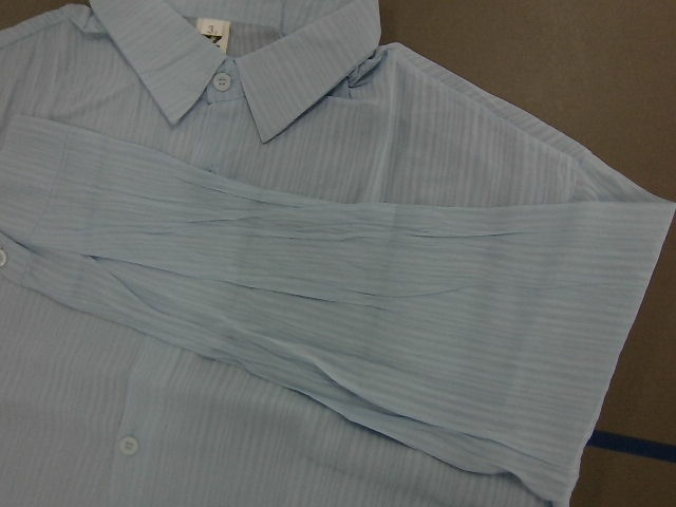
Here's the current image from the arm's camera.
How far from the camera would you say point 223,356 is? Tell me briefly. It's 31.9 centimeters away.
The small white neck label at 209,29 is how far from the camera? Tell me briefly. I'd estimate 34.9 centimeters.
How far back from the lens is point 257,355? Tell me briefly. Estimated at 31.7 centimeters.
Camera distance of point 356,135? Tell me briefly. That's 32.9 centimeters.
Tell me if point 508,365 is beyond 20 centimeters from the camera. yes
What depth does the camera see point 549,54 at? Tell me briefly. Roughly 32.3 centimeters from the viewpoint.
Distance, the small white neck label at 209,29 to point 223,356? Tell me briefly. 23.0 centimeters
